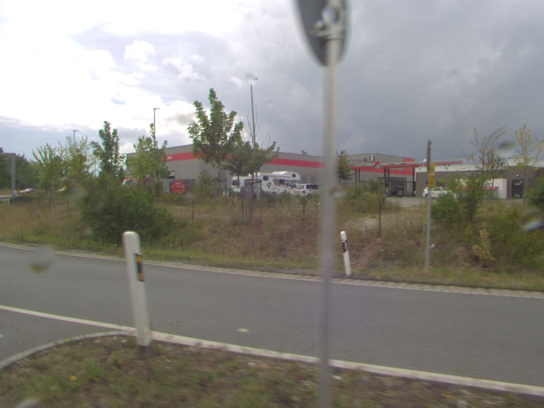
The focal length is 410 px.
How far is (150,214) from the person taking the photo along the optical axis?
17.6 metres

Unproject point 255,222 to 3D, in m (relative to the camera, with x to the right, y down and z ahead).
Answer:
(-0.69, 0.73, 17.02)

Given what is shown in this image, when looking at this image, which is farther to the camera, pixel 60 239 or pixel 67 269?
pixel 60 239

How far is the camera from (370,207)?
19787 millimetres

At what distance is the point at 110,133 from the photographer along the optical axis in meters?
33.7

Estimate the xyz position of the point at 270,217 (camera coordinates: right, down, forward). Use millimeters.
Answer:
(-56, 537, 17293)

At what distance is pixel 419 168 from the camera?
6174 cm

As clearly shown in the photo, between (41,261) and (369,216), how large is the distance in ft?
41.1

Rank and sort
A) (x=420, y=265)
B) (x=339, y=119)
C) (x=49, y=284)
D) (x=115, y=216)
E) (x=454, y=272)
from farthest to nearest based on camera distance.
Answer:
(x=115, y=216) → (x=420, y=265) → (x=454, y=272) → (x=49, y=284) → (x=339, y=119)

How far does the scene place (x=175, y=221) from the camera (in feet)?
65.7

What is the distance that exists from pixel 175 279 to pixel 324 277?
3.46 meters

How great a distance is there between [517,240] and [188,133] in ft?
55.1

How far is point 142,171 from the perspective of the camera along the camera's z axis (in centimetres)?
2430

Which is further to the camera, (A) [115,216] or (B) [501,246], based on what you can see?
(A) [115,216]

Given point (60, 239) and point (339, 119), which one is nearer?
point (339, 119)

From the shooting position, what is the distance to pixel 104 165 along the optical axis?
33501 millimetres

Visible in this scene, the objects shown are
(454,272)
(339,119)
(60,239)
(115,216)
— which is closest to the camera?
(339,119)

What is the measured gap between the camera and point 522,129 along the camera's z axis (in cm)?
2343

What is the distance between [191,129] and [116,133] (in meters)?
14.1

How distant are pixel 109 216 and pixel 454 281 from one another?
14.3 metres

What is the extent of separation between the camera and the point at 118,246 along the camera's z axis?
1840 centimetres

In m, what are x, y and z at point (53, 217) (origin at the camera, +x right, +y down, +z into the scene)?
(-13.60, 0.83, 25.99)

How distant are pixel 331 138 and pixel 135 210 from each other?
17.9 m
